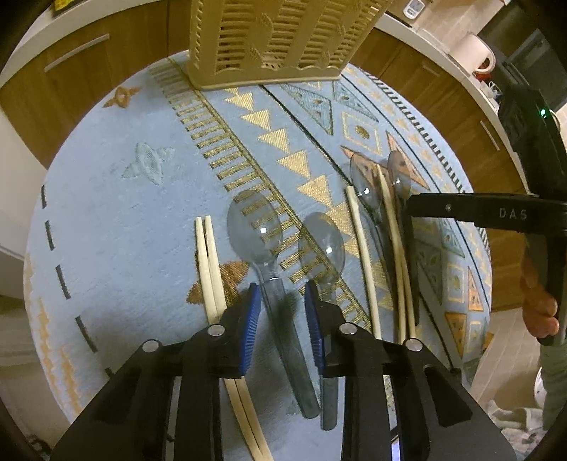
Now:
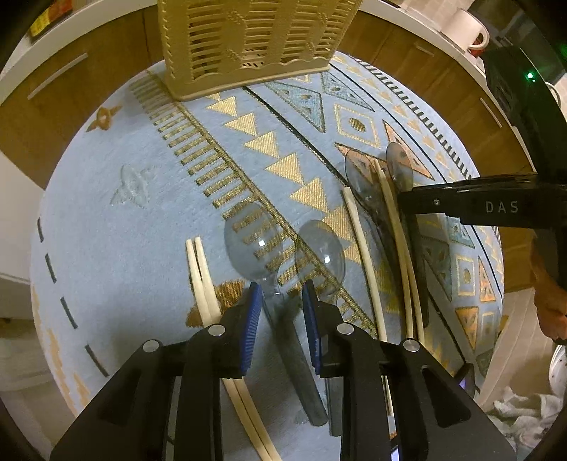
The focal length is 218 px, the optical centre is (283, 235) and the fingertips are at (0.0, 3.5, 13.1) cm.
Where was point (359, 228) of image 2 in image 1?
[359, 224]
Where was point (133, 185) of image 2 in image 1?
[147, 162]
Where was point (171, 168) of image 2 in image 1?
[187, 150]
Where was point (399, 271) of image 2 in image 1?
[394, 269]
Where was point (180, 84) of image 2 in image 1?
[202, 74]
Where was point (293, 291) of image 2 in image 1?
[295, 276]
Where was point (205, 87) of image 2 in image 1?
[225, 80]
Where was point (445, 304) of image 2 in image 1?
[435, 306]
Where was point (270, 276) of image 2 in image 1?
[273, 260]
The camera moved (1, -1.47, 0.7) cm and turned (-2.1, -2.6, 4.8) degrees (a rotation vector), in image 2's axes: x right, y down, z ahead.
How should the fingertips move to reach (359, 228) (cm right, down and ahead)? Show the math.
Same point in image 1: (359, 224)
Lens distortion: small
With the camera's turn undone = (359, 224) rotated by (2.1, 2.6, -4.8) degrees = (369, 209)
Disparity in y = 209 - 228 = -19 px
Pixels from centre = 209 - 235 = -26 px
Depth = (focal length * move down - pixels from centre * move ahead) / disparity = (218 * (-1.47) - (-26) * 0.7) / (-19) = (-320.46 - (-18.2)) / (-19) = -302.26 / (-19) = 15.9 cm
Right of the camera: about 5.8 cm
Down from the camera: about -0.6 cm
From the fingertips = (right, down, depth) - fingertips = (5.8, -0.6, 15.9) - (0.0, 3.5, 13.1) = (5.8, -4.1, 2.8) cm
Between the fingers? no
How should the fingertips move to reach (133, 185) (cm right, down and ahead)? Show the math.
Same point in image 1: (147, 162)
Lens distortion: too large to triangulate
Depth: about 13.0 cm
Right of the camera: about -11.1 cm
Down from the camera: about -3.7 cm
From the fingertips = (right, down, depth) - fingertips = (-11.1, -3.7, 13.0) - (0.0, 3.5, 13.1) = (-11.1, -7.2, -0.1) cm
Between the fingers? no
